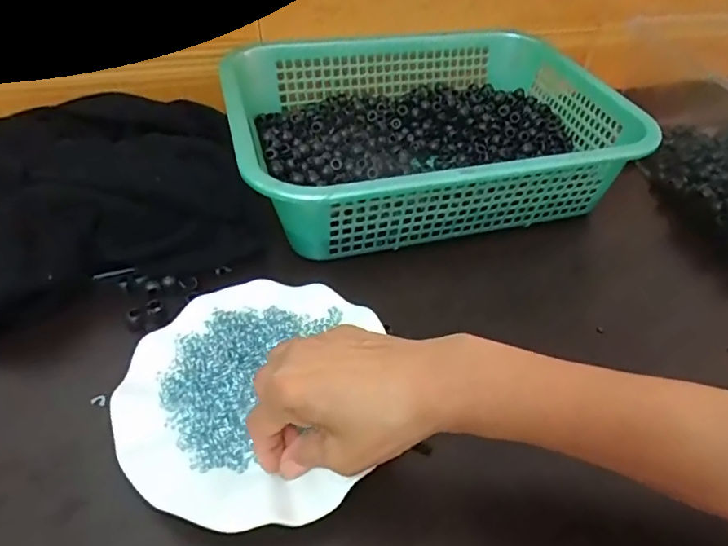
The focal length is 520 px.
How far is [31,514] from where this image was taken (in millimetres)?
318

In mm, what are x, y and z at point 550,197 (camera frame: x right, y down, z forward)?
(178, -72, 483)

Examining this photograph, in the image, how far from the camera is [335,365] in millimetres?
274

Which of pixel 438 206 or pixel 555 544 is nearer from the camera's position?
pixel 555 544

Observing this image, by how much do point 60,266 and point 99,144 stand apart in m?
0.113

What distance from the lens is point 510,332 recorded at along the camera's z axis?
0.520 meters

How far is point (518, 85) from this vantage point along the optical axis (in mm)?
640

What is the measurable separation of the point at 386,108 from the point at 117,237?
0.323 metres

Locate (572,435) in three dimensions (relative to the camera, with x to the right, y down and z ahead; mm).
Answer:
(106, 83, 257)

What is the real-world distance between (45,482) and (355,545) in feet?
0.632

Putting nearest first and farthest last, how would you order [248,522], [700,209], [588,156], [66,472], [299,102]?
[248,522], [66,472], [588,156], [700,209], [299,102]

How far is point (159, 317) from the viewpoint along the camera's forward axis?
1.400ft

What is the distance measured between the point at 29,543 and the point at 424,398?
9.47 inches

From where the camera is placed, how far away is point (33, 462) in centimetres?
34.0

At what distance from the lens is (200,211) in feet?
1.455

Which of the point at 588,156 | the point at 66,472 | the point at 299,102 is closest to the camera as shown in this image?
the point at 66,472

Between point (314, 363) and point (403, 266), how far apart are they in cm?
23.3

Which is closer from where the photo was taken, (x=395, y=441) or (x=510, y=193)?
(x=395, y=441)

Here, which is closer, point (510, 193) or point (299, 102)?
point (510, 193)

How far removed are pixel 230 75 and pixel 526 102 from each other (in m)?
0.341

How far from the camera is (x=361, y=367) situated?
27.1cm

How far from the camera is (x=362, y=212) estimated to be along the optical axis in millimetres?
429

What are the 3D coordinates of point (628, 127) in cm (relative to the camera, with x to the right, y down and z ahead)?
(26.0, -14.3, 49.2)
